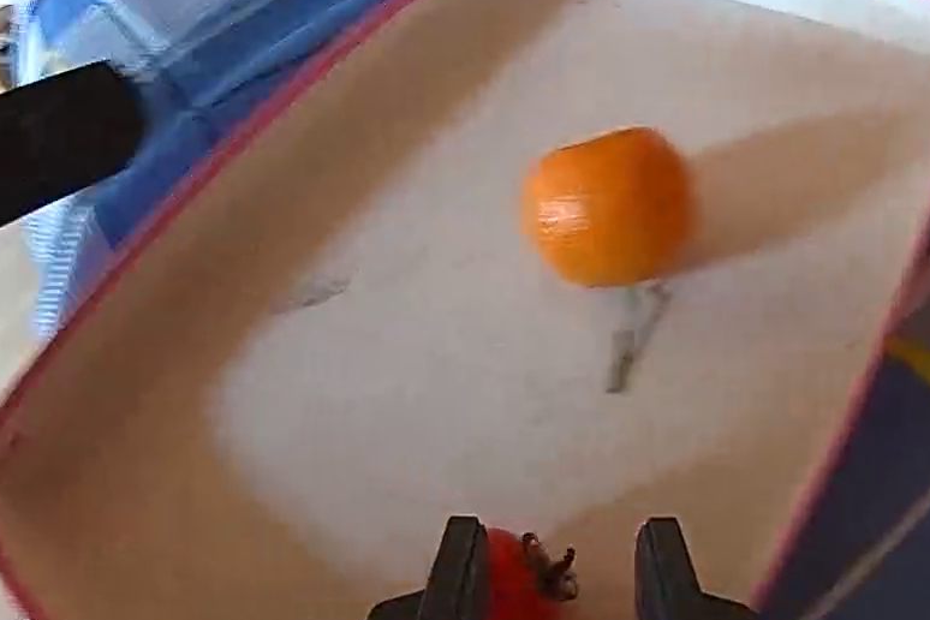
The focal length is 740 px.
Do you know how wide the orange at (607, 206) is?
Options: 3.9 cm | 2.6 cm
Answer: 3.9 cm
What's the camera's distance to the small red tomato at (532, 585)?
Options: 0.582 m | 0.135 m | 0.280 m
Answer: 0.135 m
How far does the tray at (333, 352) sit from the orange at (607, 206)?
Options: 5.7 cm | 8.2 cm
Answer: 8.2 cm
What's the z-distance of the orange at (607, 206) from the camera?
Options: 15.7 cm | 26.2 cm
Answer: 15.7 cm
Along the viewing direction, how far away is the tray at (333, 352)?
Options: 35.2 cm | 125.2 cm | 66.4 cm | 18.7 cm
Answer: 18.7 cm
